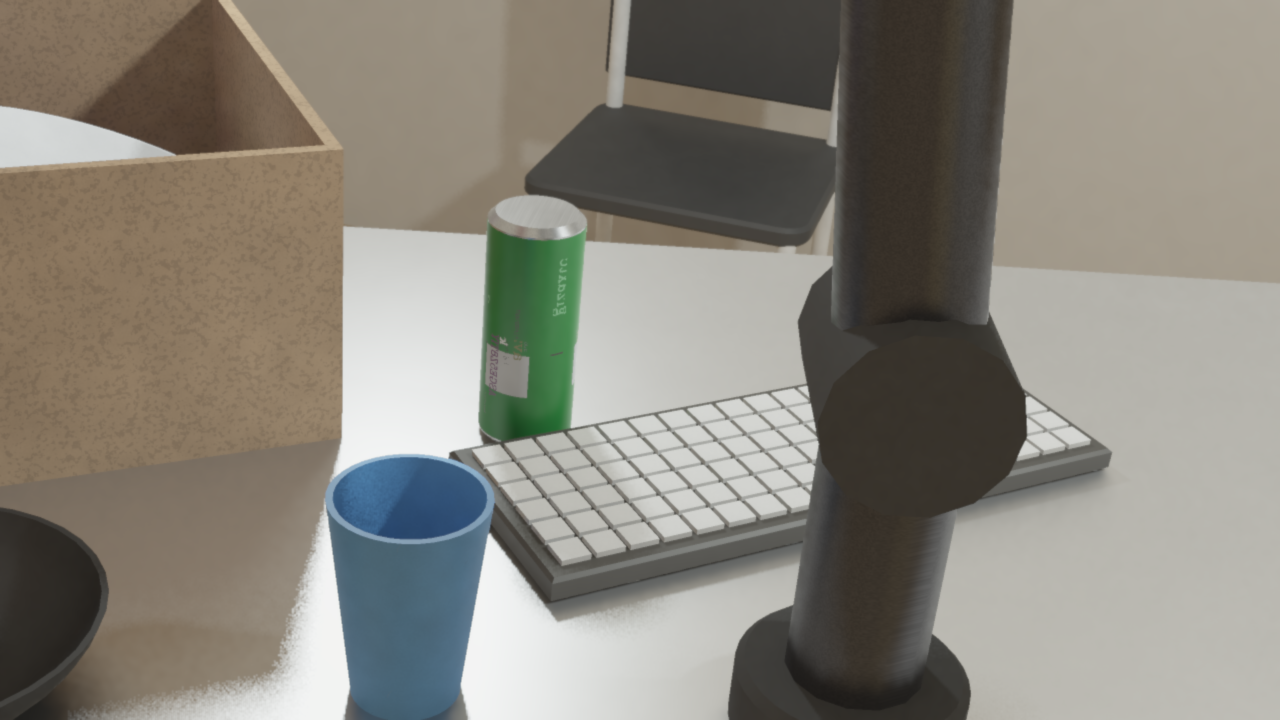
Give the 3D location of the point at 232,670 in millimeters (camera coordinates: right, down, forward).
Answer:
(-181, 138, 736)

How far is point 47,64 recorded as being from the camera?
1.05 metres

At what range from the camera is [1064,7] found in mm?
2823

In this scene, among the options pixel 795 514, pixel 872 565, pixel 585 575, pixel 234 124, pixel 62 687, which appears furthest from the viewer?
pixel 234 124

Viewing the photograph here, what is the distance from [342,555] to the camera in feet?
2.23

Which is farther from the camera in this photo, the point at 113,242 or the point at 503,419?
the point at 503,419

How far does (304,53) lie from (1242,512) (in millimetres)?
2627

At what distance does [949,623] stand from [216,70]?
60.1 centimetres

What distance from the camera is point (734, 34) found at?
2.69m

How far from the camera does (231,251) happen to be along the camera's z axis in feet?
2.76

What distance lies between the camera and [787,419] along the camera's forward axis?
947mm

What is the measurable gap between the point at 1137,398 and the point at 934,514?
0.46 metres

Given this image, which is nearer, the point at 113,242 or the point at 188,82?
the point at 113,242

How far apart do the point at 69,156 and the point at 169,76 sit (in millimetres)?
146

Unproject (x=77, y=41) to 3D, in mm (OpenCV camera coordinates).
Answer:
(-356, -202, 1050)

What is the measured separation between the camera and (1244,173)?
2.86 metres

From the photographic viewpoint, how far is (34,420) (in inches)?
33.06
